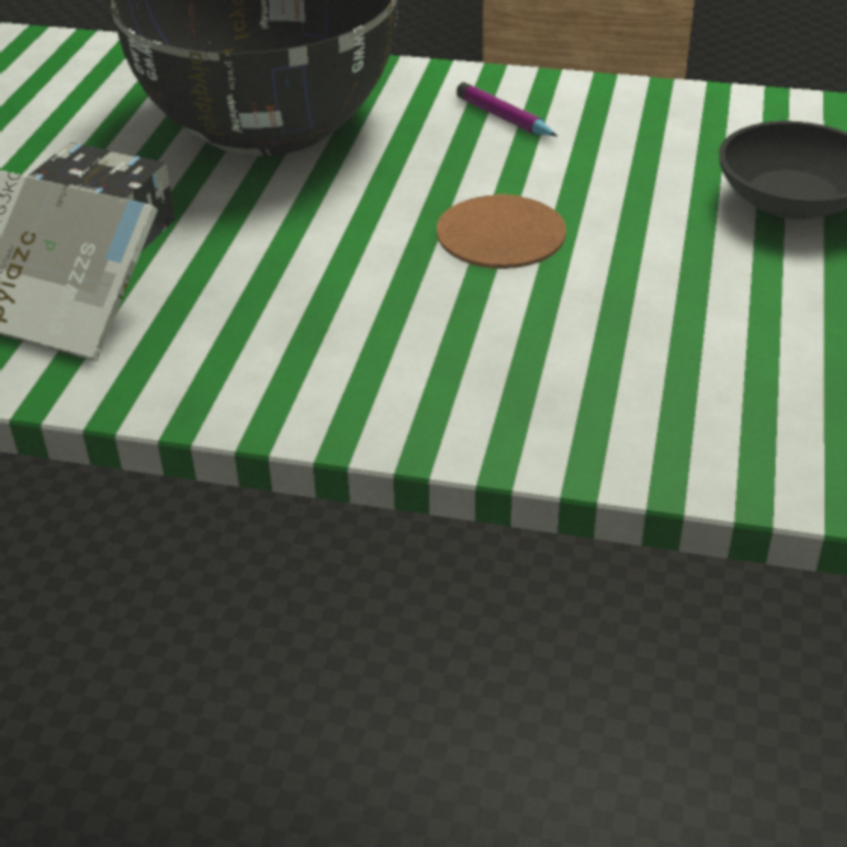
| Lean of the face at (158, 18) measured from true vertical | 16° |
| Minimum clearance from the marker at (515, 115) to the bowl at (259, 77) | 0.075m |
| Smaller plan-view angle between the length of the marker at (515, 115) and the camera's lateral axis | 48° |
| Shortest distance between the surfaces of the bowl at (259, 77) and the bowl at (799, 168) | 0.270m |
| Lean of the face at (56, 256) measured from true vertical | 55° |
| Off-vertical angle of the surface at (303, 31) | 32° |
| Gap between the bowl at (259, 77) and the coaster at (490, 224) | 0.121m |
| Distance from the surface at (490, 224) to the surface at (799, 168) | 0.251m |
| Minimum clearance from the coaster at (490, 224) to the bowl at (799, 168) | 0.123m |
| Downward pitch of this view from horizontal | 41° |
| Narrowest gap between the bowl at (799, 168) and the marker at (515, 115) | 0.141m |
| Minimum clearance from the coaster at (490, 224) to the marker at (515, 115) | 0.094m |
